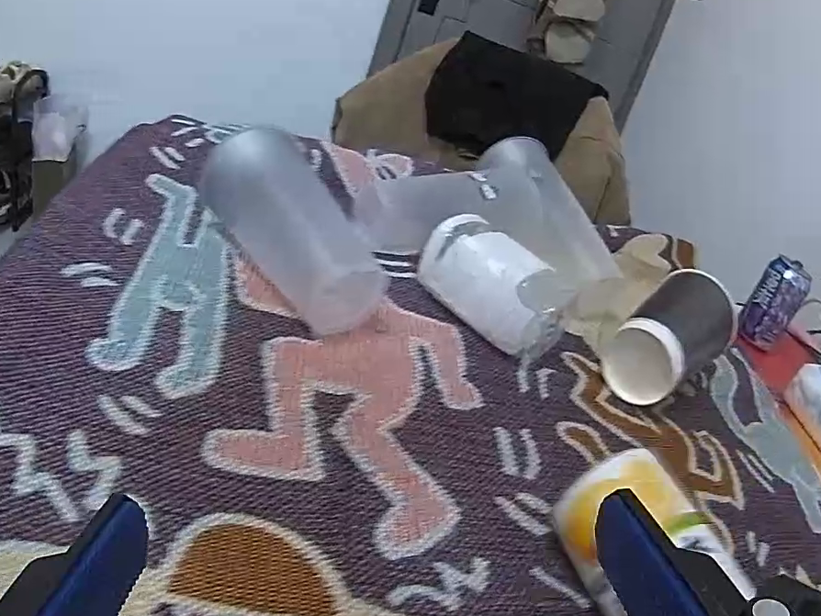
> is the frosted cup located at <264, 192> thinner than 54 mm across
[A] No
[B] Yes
[A] No
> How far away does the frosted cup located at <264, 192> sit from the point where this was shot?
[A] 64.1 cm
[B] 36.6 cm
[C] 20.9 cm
[B] 36.6 cm
